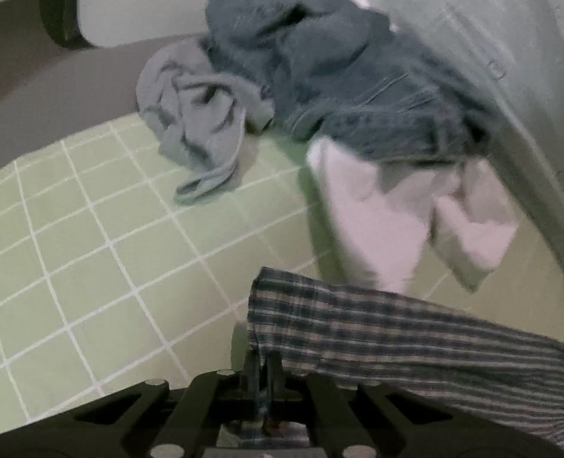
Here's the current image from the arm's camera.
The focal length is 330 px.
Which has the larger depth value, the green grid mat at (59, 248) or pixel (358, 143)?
pixel (358, 143)

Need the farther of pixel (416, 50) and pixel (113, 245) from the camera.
pixel (416, 50)

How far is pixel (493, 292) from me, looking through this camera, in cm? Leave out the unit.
28.1

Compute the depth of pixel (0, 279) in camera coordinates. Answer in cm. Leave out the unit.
14.9

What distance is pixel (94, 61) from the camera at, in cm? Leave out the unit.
31.7

